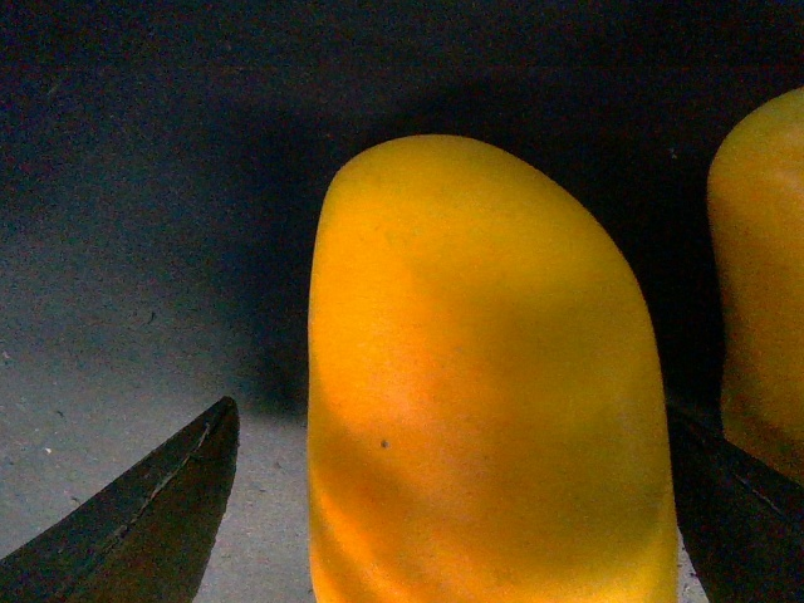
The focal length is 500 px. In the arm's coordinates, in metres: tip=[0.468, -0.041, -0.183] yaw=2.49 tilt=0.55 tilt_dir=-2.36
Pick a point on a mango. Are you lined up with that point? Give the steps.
Mango: at (485, 314)
Going straight down, the gripper lands at: (441, 419)
Gap right in the image ≈ 0.000 m
Gap up in the image ≈ 0.021 m
Image right, in the arm's axes = (cos(yaw), sin(yaw)) = (cos(2.49), sin(2.49)) = (-0.795, 0.606)
Image up, in the arm's axes = (-sin(yaw), cos(yaw)) = (-0.606, -0.795)
Move = gap right × image right + gap up × image up = 0.000 × (-0.795, 0.606) + 0.021 × (-0.606, -0.795) = (-0.013, -0.017) m
New position = tip + move = (0.468, -0.041) + (-0.013, -0.017) = (0.455, -0.058) m
Length of the move = √((-0.013)² + (-0.017)²) = 0.021 m
Lined up (within 0.02 m)? 0.021 ≥ 0.02, so no
